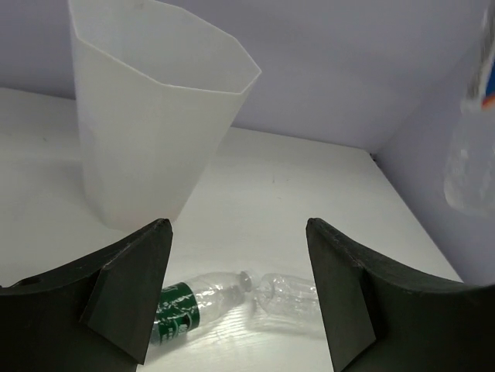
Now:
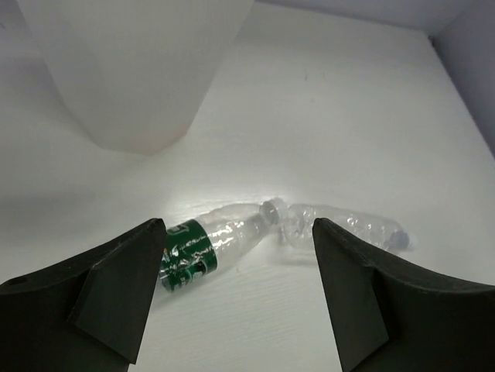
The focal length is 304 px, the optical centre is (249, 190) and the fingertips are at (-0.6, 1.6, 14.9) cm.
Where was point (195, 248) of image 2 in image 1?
[182, 304]
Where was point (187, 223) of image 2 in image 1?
[176, 284]
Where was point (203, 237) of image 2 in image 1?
[189, 295]
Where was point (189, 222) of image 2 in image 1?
[178, 283]
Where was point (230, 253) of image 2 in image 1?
[211, 312]
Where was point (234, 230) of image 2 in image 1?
[216, 292]
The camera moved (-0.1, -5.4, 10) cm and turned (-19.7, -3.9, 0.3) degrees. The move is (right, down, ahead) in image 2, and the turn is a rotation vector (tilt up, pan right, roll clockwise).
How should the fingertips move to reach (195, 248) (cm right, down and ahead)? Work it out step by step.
Same point in image 1: (182, 304)
Lens distortion: small
Corrected for the turn = (182, 304) rotated by (19.7, 3.9, -0.3) degrees = (207, 194)
Parallax in y = 194 - 248 = -54 px
Pixels from centre = 194 - 190 = 4 px
Depth = (focal length × move down - pixels from centre × move ahead) / parallax = (304 × (-5.4) - 4 × 10) / (-54) = (-1641.6 - 40) / (-54) = -1681.6 / (-54) = 31.1 cm
Right of the camera = (x - centre x) × depth / focal length = (195 - 249) × 31.1 / 304 = -5.5 cm
Down from the camera = (y - centre y) × depth / focal length = (248 - 190) × 31.1 / 304 = 5.9 cm
Offset = (right, down, depth) - fingertips = (-5.5, 5.9, 31.1) - (-0.6, 1.6, 14.9) = (-4.9, 4.3, 16.2) cm
Would the fingertips close on that exact spot? no
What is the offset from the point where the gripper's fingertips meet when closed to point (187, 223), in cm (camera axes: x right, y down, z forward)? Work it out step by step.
Same point in image 1: (176, 284)
Lens distortion: small
Corrected for the turn = (176, 284) rotated by (19.7, 3.9, -0.3) degrees = (201, 176)
Parallax in y = 176 - 223 = -47 px
Pixels from centre = 176 - 190 = -14 px
Depth = (focal length × move down - pixels from centre × move ahead) / parallax = (304 × (-5.4) - (-14) × 10) / (-47) = (-1641.6 - (-140)) / (-47) = -1501.6 / (-47) = 31.9 cm
Right of the camera = (x - centre x) × depth / focal length = (187 - 249) × 31.9 / 304 = -6.5 cm
Down from the camera = (y - centre y) × depth / focal length = (223 - 190) × 31.9 / 304 = 3.5 cm
Offset = (right, down, depth) - fingertips = (-6.5, 3.5, 31.9) - (-0.6, 1.6, 14.9) = (-5.9, 1.9, 17.0) cm
Would the fingertips close on that exact spot? no
